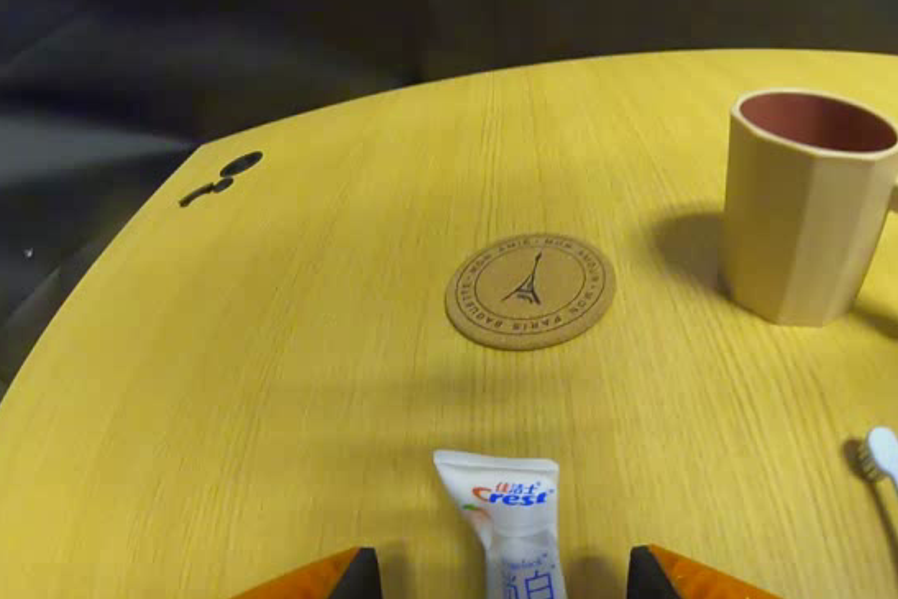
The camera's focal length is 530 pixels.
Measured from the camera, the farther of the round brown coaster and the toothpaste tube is the round brown coaster.
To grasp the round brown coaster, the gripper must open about 9 cm.
